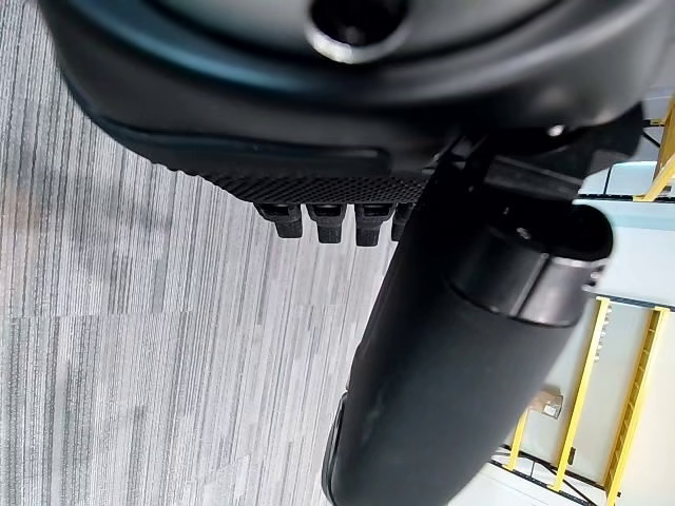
> For the spot at column 169, row 216 and the spot at column 23, row 387, which is farther from the camera?
the spot at column 169, row 216
> Tell me how far into the scene the spot at column 341, row 166 sits, measured from the camera. Use centimeters. A rough figure will do.
6 cm
> Give me the direct distance from the spot at column 341, row 166 to the spot at column 507, row 417. Use centimeters. A rough figure will do.
6 cm
